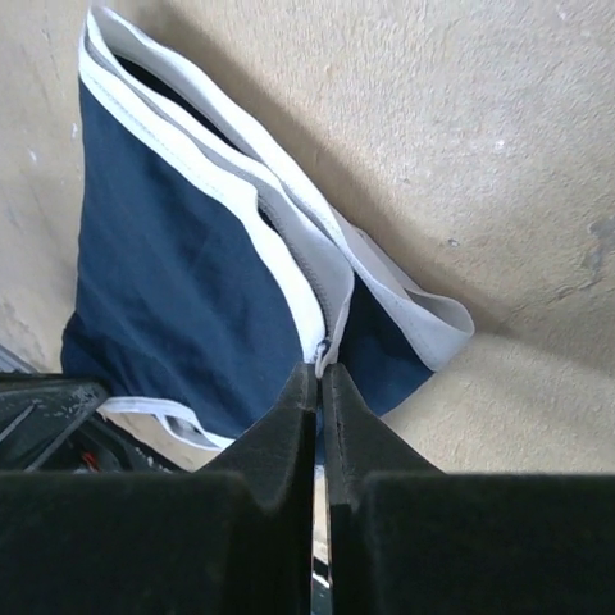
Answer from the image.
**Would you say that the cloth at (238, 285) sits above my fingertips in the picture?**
yes

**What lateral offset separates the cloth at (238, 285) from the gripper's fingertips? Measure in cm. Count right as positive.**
-2.9

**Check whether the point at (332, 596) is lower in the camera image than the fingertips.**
yes

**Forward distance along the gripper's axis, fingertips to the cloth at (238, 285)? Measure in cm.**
4.8

